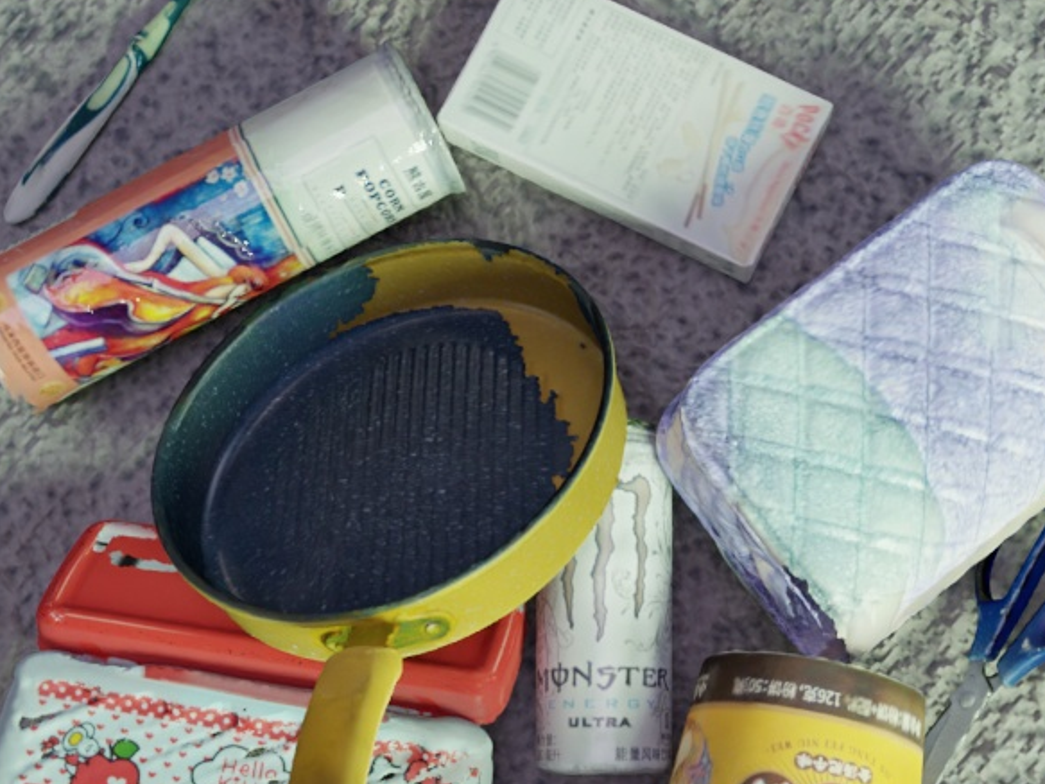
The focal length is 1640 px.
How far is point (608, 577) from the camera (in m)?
0.667
